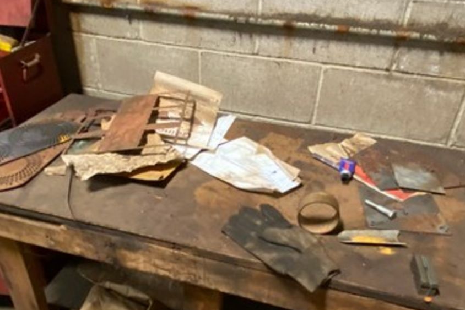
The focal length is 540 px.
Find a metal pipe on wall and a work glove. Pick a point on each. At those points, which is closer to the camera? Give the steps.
Metal pipe on wall: pixel (320, 31), depth ≈ 155.6 cm
Work glove: pixel (281, 245), depth ≈ 109.4 cm
Depths: 109.4 < 155.6
Answer: work glove
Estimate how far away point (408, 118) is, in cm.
160.4
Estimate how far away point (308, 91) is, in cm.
166.2
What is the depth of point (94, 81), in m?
1.935
